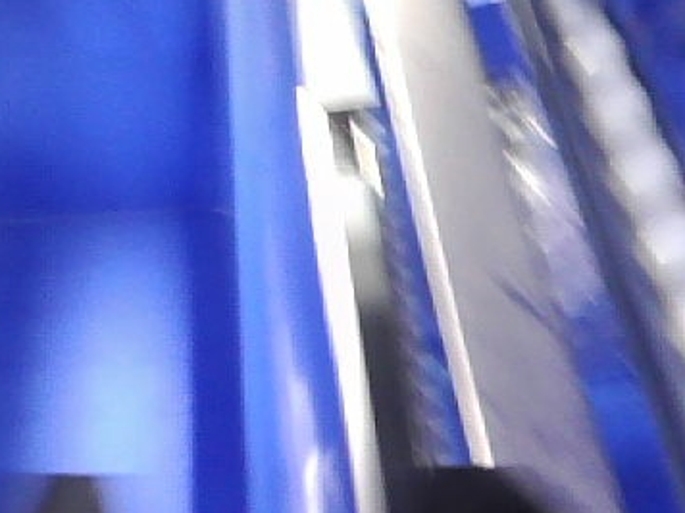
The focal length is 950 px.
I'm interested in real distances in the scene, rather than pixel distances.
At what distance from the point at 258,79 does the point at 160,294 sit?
16.4cm

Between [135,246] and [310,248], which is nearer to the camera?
[310,248]

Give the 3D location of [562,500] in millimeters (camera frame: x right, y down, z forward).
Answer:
(69, 77, 305)

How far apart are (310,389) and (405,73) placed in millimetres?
273

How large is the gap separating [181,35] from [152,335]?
108 millimetres

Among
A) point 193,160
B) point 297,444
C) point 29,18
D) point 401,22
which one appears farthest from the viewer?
point 401,22

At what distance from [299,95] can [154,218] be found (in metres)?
0.16

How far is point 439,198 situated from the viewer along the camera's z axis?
37.8cm

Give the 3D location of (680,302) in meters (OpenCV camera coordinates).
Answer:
(0.128, 0.018, 0.378)

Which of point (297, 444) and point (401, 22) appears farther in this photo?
point (401, 22)

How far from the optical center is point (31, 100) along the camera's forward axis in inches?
11.64

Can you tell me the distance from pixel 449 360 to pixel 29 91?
16.7cm

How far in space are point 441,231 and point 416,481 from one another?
0.857ft

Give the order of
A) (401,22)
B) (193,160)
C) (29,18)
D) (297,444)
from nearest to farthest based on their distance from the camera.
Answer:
(297,444)
(29,18)
(193,160)
(401,22)

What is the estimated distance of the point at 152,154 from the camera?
0.32 m

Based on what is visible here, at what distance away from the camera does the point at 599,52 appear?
0.47 metres

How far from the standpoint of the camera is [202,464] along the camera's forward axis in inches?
12.29

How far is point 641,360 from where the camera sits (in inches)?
14.35

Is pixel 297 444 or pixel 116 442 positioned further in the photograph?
pixel 116 442

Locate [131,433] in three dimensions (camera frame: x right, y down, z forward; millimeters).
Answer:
(-70, 60, 312)

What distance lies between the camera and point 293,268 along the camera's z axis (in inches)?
6.96

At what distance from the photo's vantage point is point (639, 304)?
0.38 meters

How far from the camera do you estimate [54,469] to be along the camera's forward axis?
30.4cm
